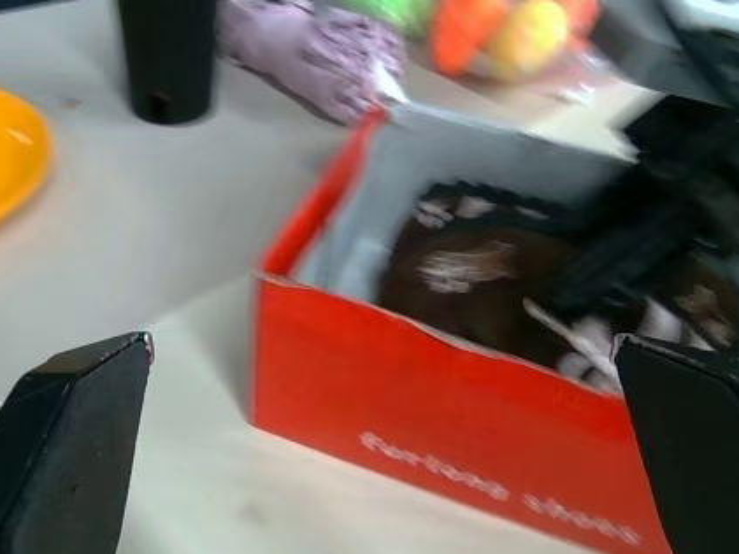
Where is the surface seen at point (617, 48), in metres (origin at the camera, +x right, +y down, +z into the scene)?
(0.073, -0.068, 0.214)

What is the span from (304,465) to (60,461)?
193mm

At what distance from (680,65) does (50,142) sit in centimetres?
30.2

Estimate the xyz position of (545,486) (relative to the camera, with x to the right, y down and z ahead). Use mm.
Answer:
(57, 68, 225)

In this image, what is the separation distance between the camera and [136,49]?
0.39 metres

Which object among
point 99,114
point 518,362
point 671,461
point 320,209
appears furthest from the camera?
point 99,114

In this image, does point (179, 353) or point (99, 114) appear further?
point (99, 114)

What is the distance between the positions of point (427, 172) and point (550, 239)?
0.07 metres

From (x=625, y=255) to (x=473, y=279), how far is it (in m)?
0.05

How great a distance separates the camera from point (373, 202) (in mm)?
317

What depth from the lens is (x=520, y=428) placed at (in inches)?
8.35

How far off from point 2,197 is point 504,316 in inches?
10.00

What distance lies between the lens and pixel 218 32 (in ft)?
1.36

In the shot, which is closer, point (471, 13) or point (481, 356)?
point (481, 356)

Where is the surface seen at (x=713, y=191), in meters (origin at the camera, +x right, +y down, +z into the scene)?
(0.109, -0.027, 0.227)

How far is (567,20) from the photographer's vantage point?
0.53 m

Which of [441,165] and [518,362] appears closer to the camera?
[518,362]

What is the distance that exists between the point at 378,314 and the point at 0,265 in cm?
21.0

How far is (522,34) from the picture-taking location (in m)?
0.50

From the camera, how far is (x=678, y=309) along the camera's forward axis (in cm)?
24.9

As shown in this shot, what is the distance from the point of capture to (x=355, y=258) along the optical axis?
0.31 metres

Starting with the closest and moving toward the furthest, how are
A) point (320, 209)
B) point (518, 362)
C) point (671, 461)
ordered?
1. point (671, 461)
2. point (518, 362)
3. point (320, 209)

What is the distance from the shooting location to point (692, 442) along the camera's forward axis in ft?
0.28
